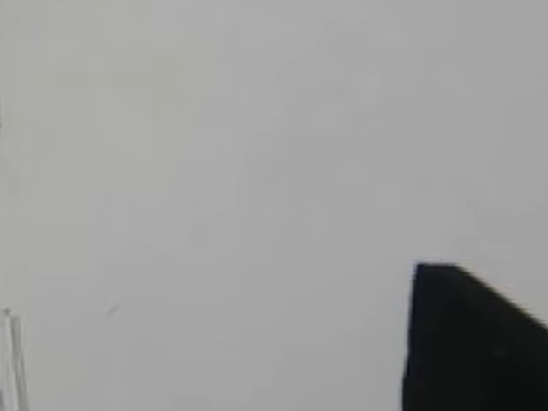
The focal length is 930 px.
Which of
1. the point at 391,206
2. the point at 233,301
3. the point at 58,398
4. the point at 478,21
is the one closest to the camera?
the point at 58,398

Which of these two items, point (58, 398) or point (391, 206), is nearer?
point (58, 398)

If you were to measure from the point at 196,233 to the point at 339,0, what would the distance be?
0.149 meters

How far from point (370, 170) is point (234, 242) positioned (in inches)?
2.71

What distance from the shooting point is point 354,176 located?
39.8cm

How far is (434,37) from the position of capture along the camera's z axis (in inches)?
17.57

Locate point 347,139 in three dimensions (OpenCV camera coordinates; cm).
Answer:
(3.1, -2.9, 40.7)

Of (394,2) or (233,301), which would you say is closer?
(233,301)

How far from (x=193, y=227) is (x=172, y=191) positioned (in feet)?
0.063

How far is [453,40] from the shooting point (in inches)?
17.57

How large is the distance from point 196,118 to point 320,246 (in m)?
0.079

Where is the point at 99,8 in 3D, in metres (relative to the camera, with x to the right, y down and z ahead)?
(-0.082, -0.093, 0.430)

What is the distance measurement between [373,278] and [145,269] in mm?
89

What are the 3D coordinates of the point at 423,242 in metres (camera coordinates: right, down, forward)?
(0.059, 0.014, 0.384)

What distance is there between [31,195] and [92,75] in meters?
0.068

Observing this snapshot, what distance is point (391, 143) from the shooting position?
0.410m

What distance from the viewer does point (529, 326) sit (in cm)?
10.7

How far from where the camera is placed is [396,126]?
414 millimetres

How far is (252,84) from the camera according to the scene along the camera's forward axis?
417mm

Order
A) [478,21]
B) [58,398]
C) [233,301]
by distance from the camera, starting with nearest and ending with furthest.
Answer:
[58,398] < [233,301] < [478,21]

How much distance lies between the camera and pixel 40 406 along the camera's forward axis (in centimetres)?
32.6

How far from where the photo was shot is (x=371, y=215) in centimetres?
38.8

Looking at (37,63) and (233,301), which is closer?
(233,301)
